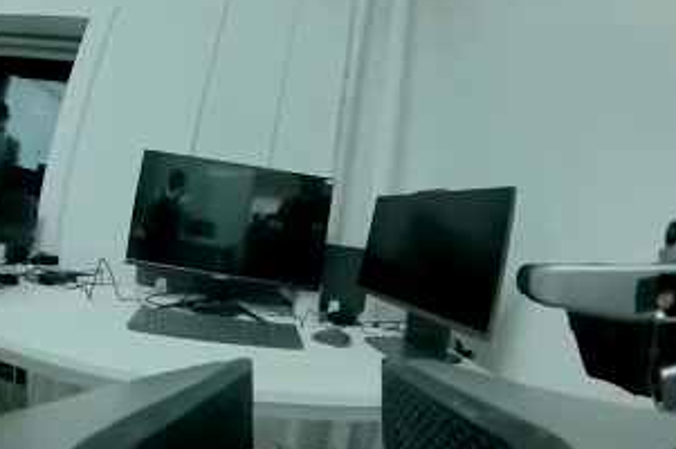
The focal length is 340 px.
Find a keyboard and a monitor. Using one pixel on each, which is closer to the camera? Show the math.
Keyboard: at (183, 326), depth ≈ 76.3 cm
Monitor: at (203, 218), depth ≈ 101.9 cm
Depths: 76.3 < 101.9
Answer: keyboard
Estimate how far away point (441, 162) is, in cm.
132.4
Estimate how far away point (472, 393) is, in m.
0.078
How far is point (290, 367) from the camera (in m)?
0.672
